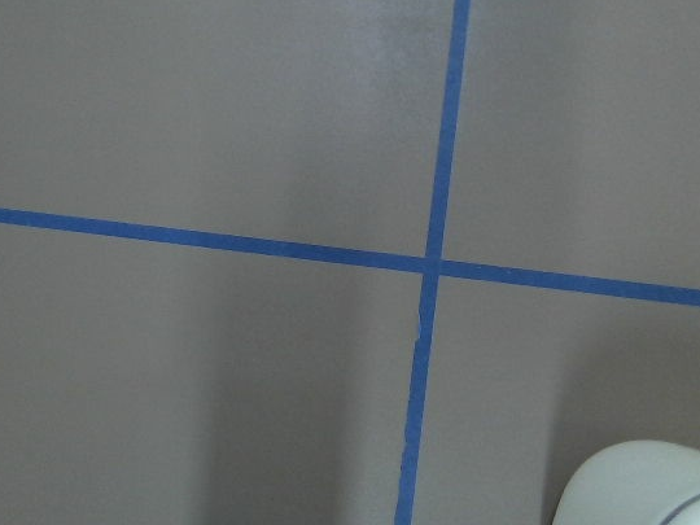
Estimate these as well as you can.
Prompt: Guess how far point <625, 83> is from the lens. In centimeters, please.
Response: The depth is 37.8 cm.

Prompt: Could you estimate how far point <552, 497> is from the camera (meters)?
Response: About 0.360 m from the camera.

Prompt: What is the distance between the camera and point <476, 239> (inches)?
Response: It's about 14.8 in away.

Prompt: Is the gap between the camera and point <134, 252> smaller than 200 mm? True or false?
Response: False.

